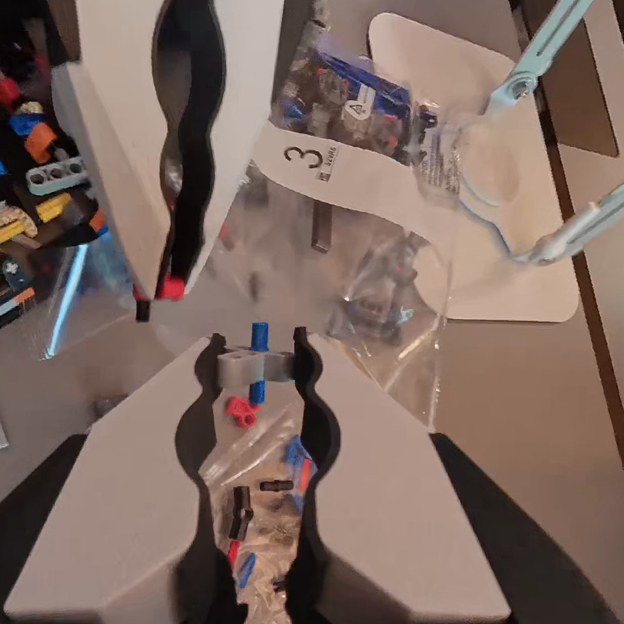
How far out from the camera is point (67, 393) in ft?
0.628

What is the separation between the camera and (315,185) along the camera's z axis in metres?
0.255

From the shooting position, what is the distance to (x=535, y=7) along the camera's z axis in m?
0.509

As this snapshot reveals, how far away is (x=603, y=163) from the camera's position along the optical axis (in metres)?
0.492

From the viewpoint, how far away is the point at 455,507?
0.078 meters

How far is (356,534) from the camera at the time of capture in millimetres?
70

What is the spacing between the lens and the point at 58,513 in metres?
0.068

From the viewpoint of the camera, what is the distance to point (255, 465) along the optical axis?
222 mm

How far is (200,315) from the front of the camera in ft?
0.775
